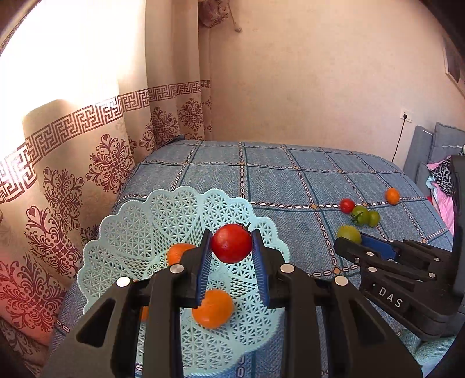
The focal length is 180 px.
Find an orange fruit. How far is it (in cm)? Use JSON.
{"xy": [215, 310], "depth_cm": 13.1}
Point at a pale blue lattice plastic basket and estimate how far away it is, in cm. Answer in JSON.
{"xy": [136, 238], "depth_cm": 20.3}
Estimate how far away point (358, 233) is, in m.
0.15
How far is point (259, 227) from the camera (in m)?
0.20
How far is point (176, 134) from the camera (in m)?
0.58
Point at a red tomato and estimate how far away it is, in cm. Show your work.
Position in the image: (231, 243)
Endpoints: (215, 255), (248, 231)
Size in pixels = √((248 - 215)² + (255 - 231)²) = 41 px
True size ≈ 2.6 cm
Distance from the camera = focal length · true size / size in pixels = 180 · 2.6 / 41 = 11.4 cm
